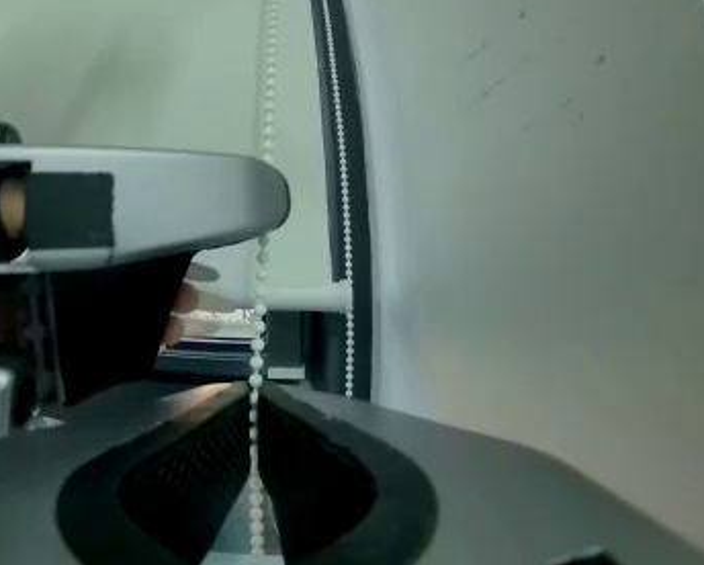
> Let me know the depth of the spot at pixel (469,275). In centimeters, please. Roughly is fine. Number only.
13
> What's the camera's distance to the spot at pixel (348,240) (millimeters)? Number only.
237
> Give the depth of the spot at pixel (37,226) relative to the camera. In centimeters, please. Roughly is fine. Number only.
5
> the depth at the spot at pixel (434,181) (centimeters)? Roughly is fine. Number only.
15
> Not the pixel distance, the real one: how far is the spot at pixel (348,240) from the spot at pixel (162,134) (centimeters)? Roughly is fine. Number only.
17
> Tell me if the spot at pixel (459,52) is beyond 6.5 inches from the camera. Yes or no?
no
